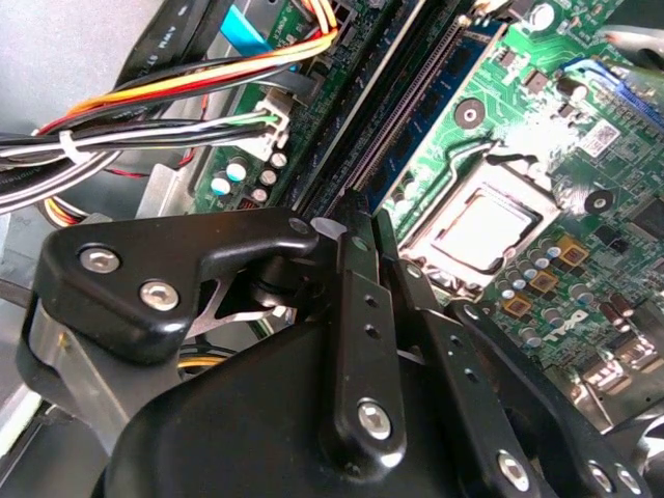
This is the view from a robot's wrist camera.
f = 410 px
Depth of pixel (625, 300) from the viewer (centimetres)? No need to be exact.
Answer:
Roughly 21 centimetres from the viewpoint.
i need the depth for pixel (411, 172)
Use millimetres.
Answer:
Maybe 173 millimetres.
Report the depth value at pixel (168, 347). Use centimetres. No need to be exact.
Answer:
Estimated at 7 centimetres.
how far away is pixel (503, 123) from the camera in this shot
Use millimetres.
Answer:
161 millimetres from the camera.
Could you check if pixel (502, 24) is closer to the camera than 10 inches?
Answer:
yes
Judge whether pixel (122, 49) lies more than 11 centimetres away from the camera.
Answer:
yes
